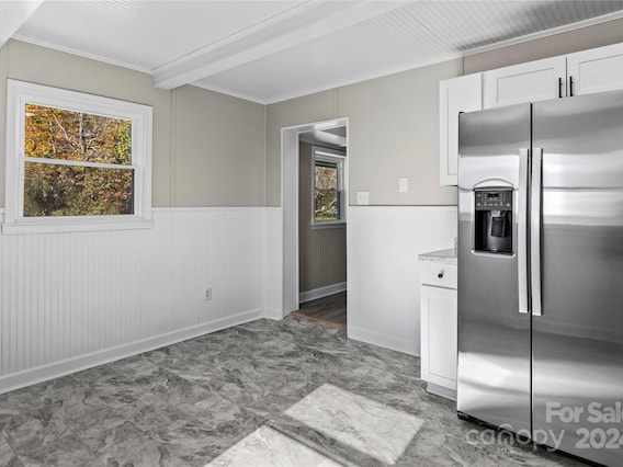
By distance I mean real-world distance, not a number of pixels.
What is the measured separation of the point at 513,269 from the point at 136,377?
270cm

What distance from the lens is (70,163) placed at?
10.2ft

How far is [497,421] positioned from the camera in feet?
7.22

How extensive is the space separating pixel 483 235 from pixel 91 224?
290 cm

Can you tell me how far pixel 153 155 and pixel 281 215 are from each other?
1.52 metres

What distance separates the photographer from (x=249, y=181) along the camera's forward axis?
4.49 meters

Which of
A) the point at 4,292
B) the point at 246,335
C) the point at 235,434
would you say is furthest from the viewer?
the point at 246,335

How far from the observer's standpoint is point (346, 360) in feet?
11.0

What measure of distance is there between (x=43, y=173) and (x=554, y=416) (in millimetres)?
3668

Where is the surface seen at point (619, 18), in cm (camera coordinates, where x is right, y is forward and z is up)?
(195, 255, 137)

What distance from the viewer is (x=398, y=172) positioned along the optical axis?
142 inches

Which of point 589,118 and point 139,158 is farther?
point 139,158

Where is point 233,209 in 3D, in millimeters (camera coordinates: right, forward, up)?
(-850, 4305, 255)

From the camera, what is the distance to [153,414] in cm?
245

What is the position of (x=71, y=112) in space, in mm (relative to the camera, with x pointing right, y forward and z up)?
(-1896, 3136, 959)

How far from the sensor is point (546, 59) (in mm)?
2501

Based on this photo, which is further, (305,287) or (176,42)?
(305,287)

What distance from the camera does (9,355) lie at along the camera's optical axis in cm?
278

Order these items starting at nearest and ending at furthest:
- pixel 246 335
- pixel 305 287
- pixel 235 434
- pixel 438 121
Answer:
pixel 235 434 < pixel 438 121 < pixel 246 335 < pixel 305 287

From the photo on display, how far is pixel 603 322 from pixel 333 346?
2236mm

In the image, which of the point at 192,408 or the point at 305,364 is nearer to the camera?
the point at 192,408

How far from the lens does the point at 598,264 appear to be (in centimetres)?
189

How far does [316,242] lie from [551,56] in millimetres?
3547
